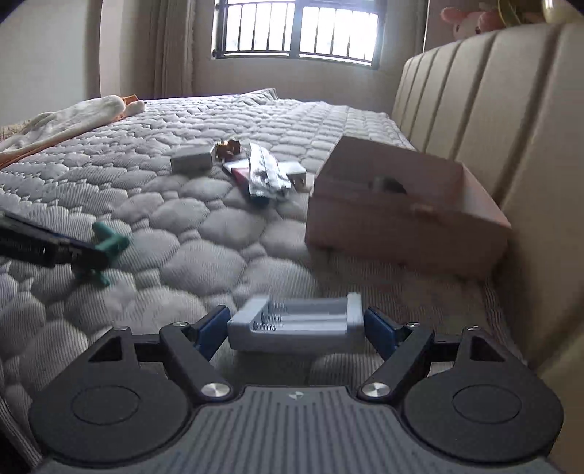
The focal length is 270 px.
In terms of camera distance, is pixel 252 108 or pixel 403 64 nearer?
pixel 252 108

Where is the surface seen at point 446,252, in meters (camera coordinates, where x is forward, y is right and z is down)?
(0.229, 0.141, 0.007)

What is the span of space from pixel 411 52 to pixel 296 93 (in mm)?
997

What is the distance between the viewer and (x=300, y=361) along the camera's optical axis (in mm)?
162

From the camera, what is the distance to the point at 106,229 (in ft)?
0.746

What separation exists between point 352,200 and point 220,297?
0.135 metres

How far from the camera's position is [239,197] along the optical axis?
331 mm

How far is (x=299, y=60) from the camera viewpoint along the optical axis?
5.899 ft

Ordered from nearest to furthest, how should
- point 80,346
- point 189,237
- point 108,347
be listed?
point 108,347
point 80,346
point 189,237

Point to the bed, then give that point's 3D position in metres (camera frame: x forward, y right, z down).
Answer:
(219,233), at (0.266, -0.078, -0.012)

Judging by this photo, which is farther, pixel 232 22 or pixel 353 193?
pixel 232 22

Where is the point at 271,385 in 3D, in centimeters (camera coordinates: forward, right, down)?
(14.4, -1.5, 8.2)

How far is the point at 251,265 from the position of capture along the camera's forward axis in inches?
9.11

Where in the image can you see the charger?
(295, 322)

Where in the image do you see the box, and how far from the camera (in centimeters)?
[405,233], 23.1 centimeters

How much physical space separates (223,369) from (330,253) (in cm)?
15.2

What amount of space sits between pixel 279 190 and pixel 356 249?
0.120m

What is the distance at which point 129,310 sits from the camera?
0.166 m

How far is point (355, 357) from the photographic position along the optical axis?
169 mm

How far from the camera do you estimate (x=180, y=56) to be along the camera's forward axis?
175.1 cm
